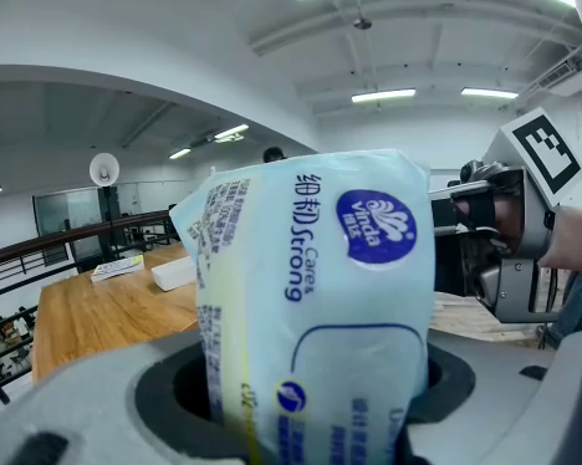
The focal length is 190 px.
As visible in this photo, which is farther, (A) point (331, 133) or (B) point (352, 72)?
(A) point (331, 133)

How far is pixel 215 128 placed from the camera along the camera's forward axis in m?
5.111

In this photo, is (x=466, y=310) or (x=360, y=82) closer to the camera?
(x=466, y=310)

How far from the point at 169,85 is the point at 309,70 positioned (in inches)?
113.51

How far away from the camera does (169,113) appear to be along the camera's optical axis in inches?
150.70

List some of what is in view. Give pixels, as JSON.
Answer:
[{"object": "pale blue plastic tissue packet", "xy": [314, 326]}]

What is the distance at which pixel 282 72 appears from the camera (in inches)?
119.81

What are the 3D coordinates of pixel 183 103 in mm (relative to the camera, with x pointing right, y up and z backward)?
(-1168, 1360, -1645)

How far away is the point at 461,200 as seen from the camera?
10.7cm

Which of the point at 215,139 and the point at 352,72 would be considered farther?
the point at 215,139

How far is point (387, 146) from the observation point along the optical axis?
4091 millimetres

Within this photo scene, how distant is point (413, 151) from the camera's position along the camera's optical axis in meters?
3.827

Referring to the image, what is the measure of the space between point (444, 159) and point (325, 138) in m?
3.123

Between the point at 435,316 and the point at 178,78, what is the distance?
321.6 centimetres

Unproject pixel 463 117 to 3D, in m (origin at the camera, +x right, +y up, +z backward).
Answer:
(4.152, 2.869, -3.074)

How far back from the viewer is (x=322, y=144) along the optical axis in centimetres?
478.2

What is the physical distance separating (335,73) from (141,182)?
256.09 inches

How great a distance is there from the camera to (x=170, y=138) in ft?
17.081
